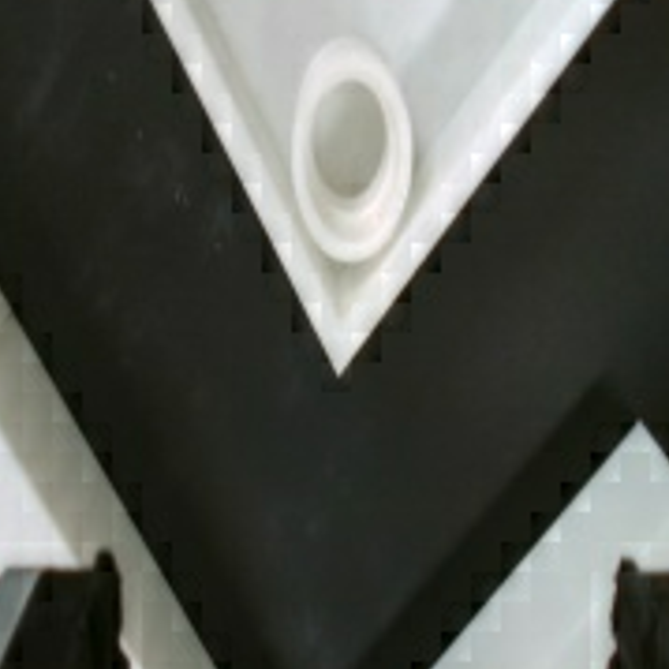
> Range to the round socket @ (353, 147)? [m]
0.182m
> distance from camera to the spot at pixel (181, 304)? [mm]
190mm
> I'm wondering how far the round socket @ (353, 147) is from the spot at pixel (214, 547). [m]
0.092m
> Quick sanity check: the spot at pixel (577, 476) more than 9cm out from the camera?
Yes
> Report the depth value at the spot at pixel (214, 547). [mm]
207mm
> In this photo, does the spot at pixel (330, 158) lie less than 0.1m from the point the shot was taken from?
No
